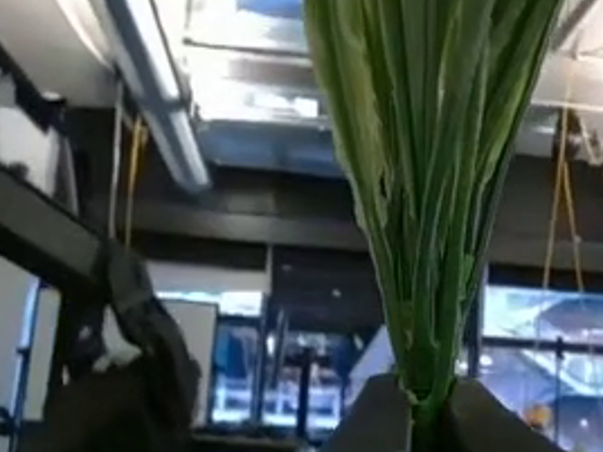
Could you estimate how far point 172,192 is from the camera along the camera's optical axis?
15.113 feet

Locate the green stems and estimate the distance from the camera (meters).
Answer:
(424, 140), 0.099 meters

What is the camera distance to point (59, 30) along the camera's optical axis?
12.269ft

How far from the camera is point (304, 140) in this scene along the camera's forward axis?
4.373 metres

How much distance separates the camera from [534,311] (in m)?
4.416

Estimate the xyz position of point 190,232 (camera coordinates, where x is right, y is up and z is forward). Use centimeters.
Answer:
(-66.7, -5.0, 455.5)

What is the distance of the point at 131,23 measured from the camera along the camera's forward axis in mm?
2624

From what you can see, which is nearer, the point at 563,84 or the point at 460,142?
the point at 460,142

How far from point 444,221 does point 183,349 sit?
423 millimetres

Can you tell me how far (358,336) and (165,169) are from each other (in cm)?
157.4

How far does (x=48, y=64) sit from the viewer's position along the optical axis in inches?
158.08

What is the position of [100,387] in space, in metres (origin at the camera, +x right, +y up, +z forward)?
(-0.130, -0.106, 0.482)

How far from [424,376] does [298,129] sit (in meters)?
4.236

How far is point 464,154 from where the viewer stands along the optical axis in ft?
0.325

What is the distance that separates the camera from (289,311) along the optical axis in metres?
4.429

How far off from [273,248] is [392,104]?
443.3 centimetres

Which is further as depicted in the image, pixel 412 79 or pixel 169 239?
pixel 169 239

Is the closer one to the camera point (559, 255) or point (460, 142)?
point (460, 142)
